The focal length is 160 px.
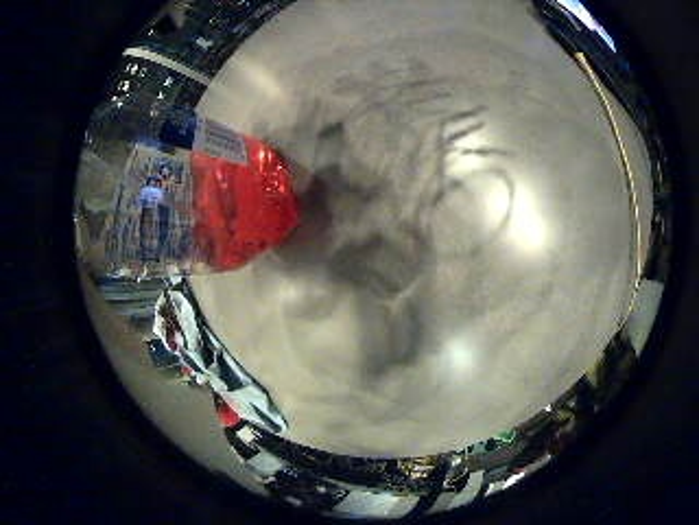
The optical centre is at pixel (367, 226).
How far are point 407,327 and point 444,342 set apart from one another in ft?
0.081

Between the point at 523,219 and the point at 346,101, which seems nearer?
the point at 523,219

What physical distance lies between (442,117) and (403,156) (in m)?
0.036

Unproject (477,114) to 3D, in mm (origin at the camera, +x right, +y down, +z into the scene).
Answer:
(65, -65, 80)

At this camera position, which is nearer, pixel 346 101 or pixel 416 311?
pixel 416 311

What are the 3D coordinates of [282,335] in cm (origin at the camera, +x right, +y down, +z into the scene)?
(-7.6, 9.8, 11.0)

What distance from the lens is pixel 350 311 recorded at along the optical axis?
0.094 m

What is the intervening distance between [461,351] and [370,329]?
0.058 m

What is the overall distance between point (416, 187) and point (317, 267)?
7.9cm

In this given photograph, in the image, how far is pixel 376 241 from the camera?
3.62 inches

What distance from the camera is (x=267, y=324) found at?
11.5 centimetres

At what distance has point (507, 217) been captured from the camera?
0.073 metres

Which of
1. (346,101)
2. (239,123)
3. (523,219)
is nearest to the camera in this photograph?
(523,219)

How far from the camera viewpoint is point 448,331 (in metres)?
0.077

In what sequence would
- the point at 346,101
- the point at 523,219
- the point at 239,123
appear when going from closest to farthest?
1. the point at 523,219
2. the point at 346,101
3. the point at 239,123

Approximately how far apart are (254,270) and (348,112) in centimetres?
14.9

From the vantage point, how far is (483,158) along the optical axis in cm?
7.8

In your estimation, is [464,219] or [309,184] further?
[309,184]

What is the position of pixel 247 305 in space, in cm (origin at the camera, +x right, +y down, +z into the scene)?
(-12.2, 8.4, 12.4)

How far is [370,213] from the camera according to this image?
9.4 centimetres

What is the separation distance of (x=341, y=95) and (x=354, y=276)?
0.430ft

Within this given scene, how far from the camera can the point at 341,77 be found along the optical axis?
0.109 meters

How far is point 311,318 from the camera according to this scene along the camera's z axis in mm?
102
